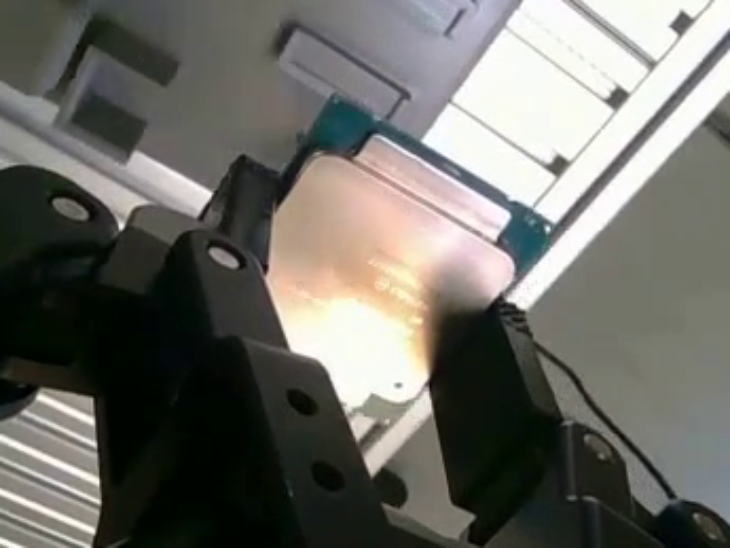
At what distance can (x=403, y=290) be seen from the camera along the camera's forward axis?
0.476ft

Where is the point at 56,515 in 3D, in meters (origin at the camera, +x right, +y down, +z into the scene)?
(-0.188, 0.147, 0.498)

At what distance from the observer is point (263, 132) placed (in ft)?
1.229

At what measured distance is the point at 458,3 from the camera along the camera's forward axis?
341mm

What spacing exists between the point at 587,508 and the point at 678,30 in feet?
1.057

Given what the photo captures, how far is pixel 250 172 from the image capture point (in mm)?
142

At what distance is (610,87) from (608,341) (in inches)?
46.11

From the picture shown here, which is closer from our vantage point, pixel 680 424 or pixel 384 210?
pixel 384 210

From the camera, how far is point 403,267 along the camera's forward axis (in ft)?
0.468

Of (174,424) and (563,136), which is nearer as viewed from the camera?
(174,424)

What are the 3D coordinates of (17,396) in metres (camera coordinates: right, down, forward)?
(-0.042, 0.015, 0.099)

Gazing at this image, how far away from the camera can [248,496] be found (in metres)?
0.075

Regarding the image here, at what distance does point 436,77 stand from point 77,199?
0.275 meters

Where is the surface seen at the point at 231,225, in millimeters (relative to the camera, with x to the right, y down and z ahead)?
(-20, -7, 126)

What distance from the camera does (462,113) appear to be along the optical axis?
1.254ft

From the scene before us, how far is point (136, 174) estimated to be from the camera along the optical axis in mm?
389

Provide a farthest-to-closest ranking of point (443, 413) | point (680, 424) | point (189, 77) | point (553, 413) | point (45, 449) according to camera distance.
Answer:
point (680, 424)
point (45, 449)
point (189, 77)
point (443, 413)
point (553, 413)

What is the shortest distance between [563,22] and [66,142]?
22.7cm

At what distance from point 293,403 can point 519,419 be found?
5.2 centimetres

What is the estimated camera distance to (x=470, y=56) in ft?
1.182

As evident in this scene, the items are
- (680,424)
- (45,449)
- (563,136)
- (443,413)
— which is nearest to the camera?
(443,413)

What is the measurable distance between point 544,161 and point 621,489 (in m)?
0.302
